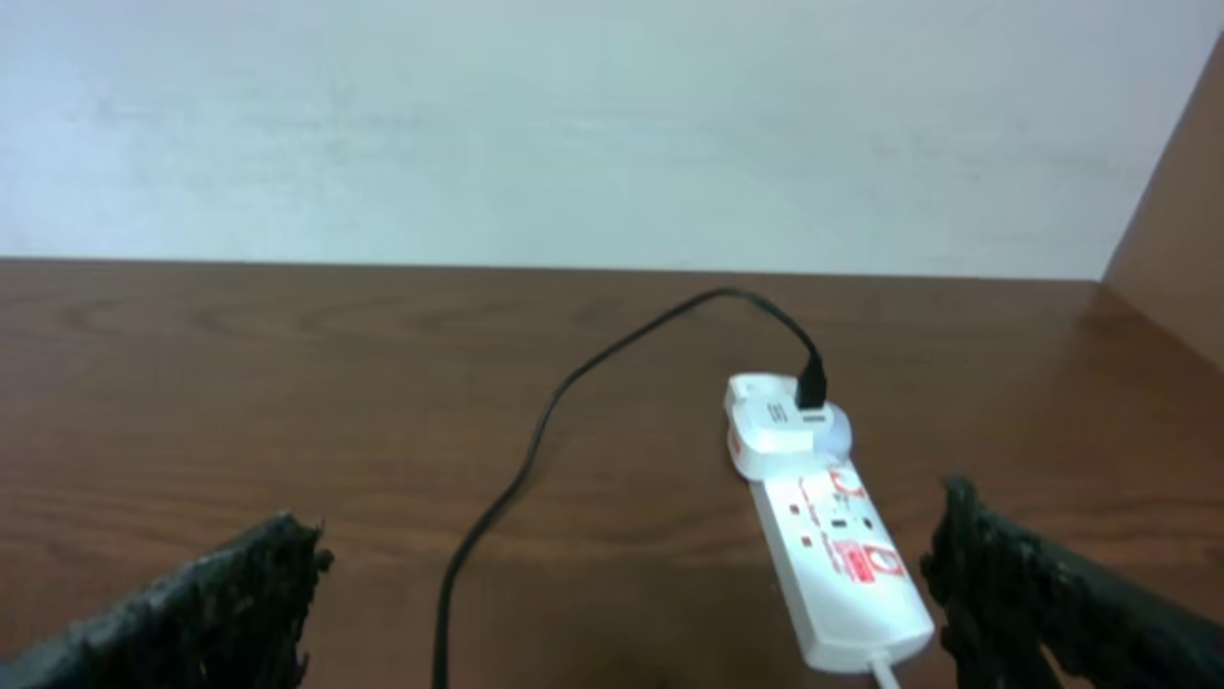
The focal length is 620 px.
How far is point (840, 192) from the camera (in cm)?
60.6
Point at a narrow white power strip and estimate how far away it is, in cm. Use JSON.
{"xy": [861, 619], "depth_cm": 30.0}
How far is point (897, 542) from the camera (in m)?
0.37
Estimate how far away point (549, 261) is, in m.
0.63
